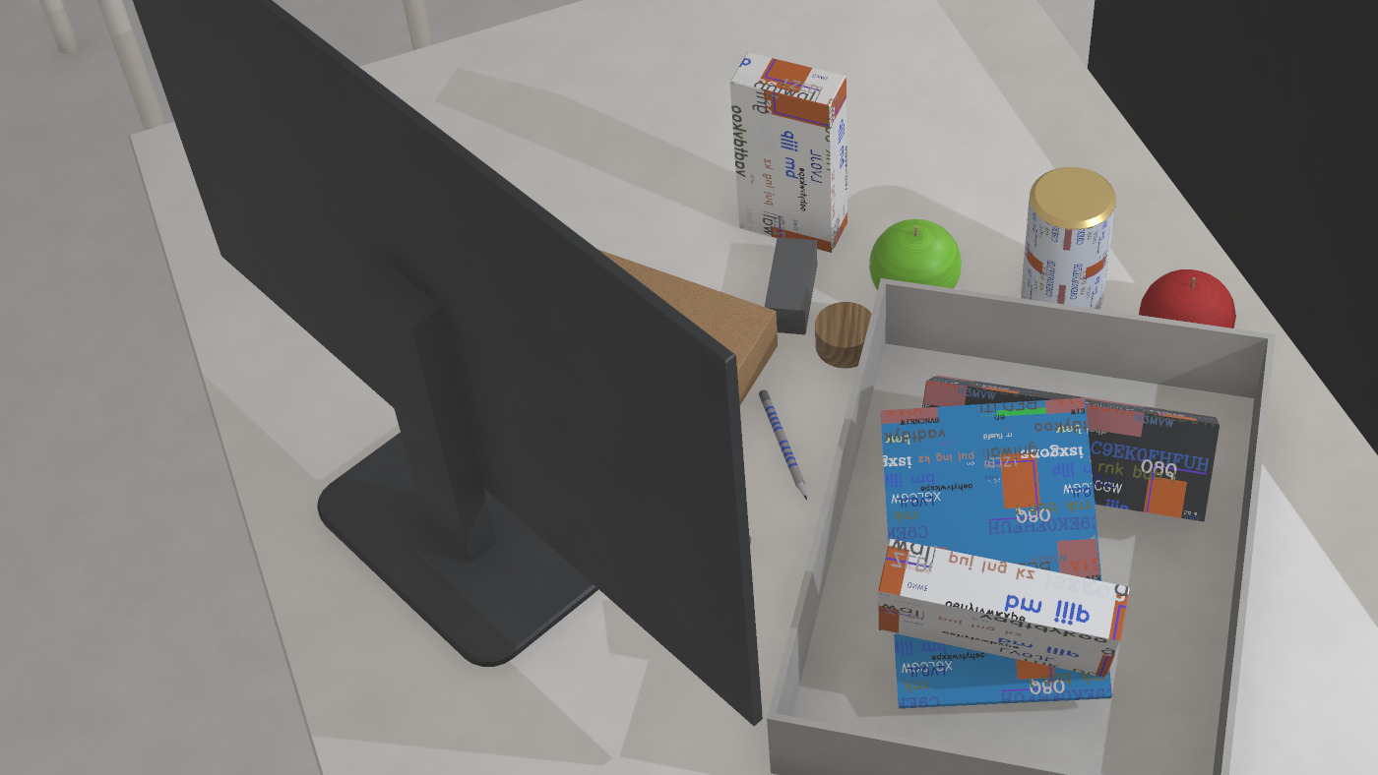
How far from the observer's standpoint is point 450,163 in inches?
48.72

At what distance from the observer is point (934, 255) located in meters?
1.68

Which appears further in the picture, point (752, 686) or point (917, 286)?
point (917, 286)

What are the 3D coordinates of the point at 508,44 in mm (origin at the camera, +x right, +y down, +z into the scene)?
(-167, -317, 1962)

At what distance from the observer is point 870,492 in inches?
63.47

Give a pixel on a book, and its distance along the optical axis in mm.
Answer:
(998, 511), 1500 mm

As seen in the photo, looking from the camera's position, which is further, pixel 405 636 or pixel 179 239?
pixel 179 239

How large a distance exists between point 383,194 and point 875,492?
0.47m

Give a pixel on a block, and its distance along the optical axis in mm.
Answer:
[792,283], 1714 mm

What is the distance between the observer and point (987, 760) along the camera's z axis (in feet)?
4.54

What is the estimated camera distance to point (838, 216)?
69.22 inches

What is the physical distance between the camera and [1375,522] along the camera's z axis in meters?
1.57

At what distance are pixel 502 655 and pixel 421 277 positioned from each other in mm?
306

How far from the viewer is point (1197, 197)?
2181mm

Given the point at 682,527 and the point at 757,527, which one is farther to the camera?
the point at 757,527

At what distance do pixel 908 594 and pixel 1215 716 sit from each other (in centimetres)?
25.2

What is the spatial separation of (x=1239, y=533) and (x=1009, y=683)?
231 millimetres

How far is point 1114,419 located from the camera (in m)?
1.52

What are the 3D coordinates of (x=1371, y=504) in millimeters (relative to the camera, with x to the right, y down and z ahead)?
(508, 87, 1580)
